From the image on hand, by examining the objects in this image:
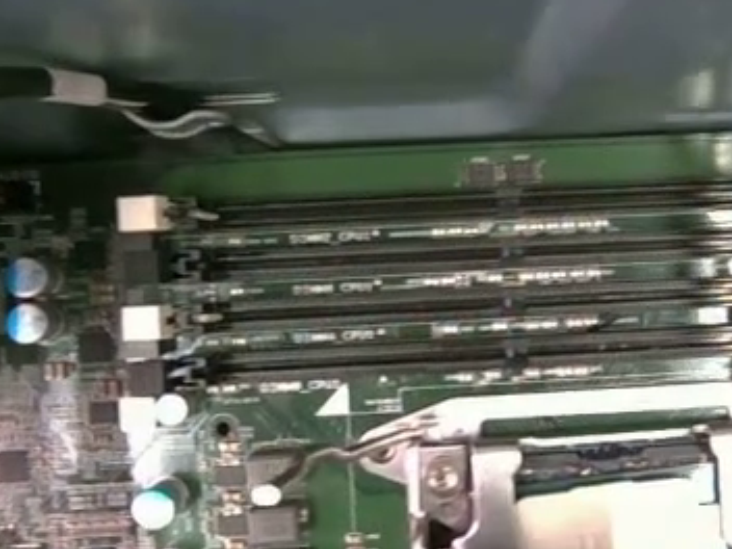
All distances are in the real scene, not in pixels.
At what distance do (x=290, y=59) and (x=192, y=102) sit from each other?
0.031m

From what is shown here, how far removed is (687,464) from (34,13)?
0.138m

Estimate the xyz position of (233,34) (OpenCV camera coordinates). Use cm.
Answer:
(-1.8, -3.2, 11.4)

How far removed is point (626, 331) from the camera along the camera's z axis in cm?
16.7

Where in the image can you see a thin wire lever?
[331, 448]

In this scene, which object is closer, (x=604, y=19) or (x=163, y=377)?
(x=604, y=19)

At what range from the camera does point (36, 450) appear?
0.176 meters

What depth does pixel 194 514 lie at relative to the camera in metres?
0.174

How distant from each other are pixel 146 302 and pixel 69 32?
2.31 inches

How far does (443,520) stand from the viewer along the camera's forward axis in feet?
0.545

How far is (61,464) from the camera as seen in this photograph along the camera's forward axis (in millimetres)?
175

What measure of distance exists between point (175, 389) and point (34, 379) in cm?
3.2

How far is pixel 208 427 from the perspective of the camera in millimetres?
173

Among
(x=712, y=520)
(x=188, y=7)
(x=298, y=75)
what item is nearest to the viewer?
(x=188, y=7)

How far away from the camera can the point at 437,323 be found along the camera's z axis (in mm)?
170

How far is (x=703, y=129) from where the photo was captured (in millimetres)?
166

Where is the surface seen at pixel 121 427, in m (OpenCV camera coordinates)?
(-0.050, 0.031, 0.175)

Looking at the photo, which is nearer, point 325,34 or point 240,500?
point 325,34
